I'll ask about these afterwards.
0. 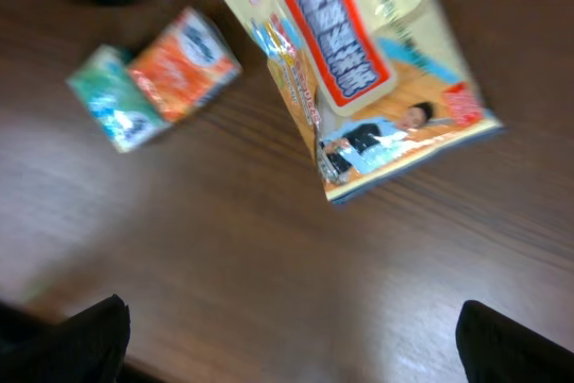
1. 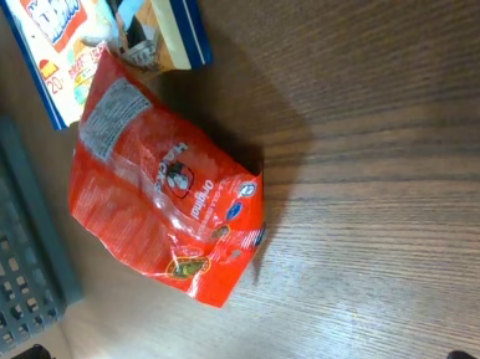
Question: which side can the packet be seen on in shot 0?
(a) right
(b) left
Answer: (a) right

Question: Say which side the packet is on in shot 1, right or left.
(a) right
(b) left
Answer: (b) left

